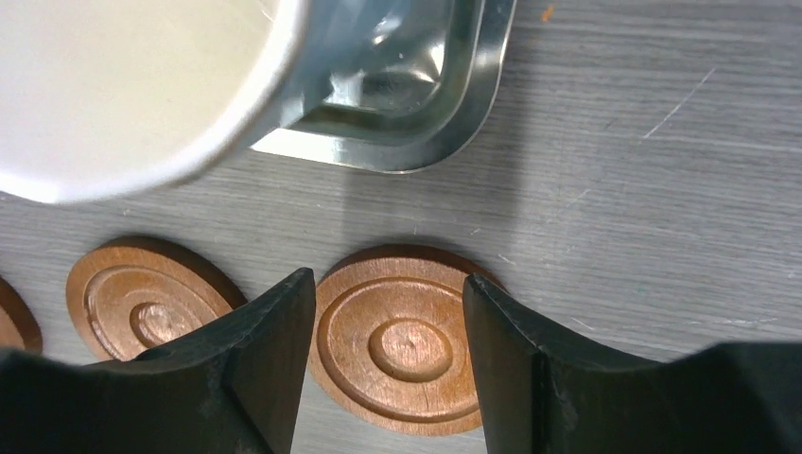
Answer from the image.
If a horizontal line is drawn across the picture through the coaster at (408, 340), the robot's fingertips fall above it.
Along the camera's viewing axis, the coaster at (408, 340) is 196 millimetres out.
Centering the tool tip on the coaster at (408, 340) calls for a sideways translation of 9 millimetres right.
